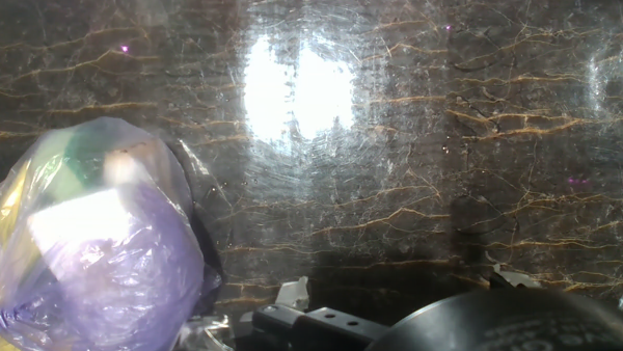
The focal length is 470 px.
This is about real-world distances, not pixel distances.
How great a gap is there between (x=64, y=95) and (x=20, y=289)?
0.186 meters

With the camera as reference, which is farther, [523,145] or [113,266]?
[523,145]

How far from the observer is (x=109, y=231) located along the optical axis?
1.017 feet

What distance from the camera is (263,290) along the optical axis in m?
0.427

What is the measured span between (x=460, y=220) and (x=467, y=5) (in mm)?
191

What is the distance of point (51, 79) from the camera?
1.398 ft

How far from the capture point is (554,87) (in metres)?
0.416

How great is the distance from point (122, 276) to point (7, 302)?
8.4cm

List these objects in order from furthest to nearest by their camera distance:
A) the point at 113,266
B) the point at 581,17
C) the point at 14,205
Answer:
the point at 581,17 → the point at 14,205 → the point at 113,266

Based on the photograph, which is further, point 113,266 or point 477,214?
point 477,214

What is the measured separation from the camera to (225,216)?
42.6cm

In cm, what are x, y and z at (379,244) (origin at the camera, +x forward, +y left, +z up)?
(42.3, -6.1, -6.2)

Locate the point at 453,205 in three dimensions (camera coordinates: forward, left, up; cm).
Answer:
(42.1, -12.7, -2.7)

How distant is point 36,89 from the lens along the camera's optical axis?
42.6 centimetres

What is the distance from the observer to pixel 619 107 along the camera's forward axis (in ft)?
1.358

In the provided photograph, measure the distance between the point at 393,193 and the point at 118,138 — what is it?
232 millimetres

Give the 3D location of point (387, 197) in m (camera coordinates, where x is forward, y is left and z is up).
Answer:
(0.422, -0.069, -0.020)

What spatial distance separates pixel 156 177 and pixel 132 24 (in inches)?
6.25

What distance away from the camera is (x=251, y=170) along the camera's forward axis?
0.425m

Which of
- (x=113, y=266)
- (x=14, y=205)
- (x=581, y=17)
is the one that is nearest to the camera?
(x=113, y=266)

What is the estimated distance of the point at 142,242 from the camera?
1.025ft

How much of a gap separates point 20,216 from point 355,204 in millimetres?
259
